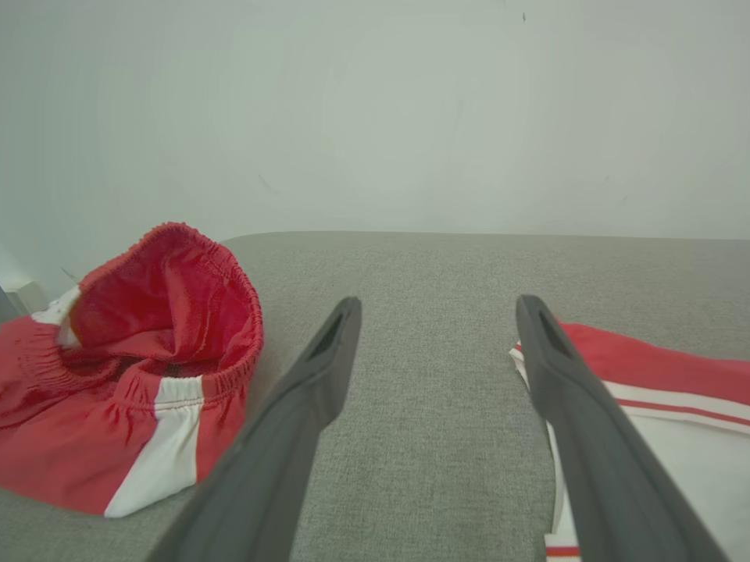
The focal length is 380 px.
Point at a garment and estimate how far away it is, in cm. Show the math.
Location: (91, 403)
Endpoints: (55, 301), (174, 492)
Size in pixels = √((174 - 55)² + (492 - 301)²) = 225 px
Physical size ≈ 11.5 cm
Distance = focal length · physical size / size in pixels = 380 · 11.5 / 225 = 19.4 cm
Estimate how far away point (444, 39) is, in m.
0.503
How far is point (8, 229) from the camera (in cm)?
68.7
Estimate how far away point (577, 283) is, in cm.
34.3
